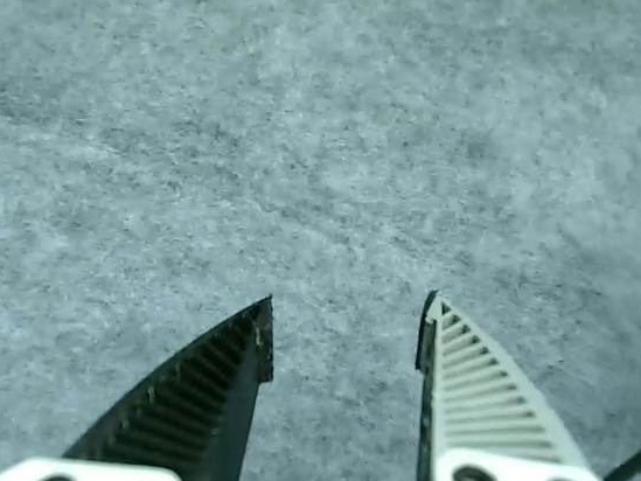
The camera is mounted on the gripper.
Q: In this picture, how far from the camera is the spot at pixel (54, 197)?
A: Maybe 14.7 cm.
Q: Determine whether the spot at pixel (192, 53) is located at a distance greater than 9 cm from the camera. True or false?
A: True.
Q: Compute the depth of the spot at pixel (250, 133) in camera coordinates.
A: The spot at pixel (250, 133) sits about 15.2 cm away.
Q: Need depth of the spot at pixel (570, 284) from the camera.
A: Close to 16.1 cm.
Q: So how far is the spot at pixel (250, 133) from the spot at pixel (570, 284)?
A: Roughly 10.5 cm in a straight line.
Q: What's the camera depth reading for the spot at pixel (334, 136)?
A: 15.5 cm, roughly.
